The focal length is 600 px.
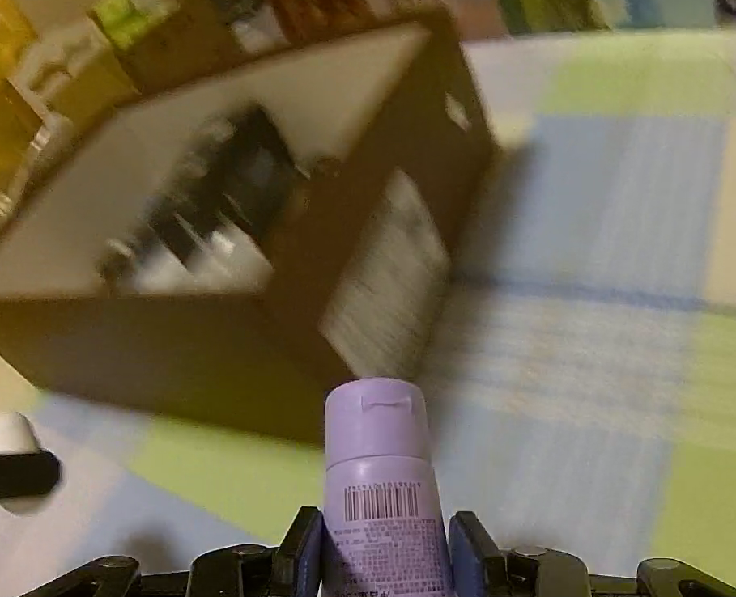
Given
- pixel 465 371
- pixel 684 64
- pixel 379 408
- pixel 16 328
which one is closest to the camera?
pixel 379 408

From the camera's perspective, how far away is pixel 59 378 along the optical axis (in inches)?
15.67

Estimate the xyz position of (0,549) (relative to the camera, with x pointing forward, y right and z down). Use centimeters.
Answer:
(34.3, -26.3, 16.7)

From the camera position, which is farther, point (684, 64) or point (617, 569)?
point (684, 64)

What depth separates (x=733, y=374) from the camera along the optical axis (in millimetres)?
236

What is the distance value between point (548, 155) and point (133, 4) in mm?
1305

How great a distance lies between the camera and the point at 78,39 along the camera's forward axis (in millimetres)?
1405

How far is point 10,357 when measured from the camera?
413 millimetres

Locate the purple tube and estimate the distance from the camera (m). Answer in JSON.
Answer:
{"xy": [385, 532], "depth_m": 0.123}

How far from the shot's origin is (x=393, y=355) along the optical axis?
28.8cm

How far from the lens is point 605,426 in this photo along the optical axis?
0.809 ft

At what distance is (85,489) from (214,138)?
264 millimetres

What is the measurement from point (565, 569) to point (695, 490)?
0.162m

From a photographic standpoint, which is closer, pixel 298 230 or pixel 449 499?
pixel 298 230

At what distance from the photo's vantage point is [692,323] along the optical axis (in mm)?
264

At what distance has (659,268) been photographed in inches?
11.54

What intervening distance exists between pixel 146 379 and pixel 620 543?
0.256 meters

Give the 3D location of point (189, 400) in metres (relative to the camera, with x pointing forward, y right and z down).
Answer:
(0.319, -0.099, 0.054)
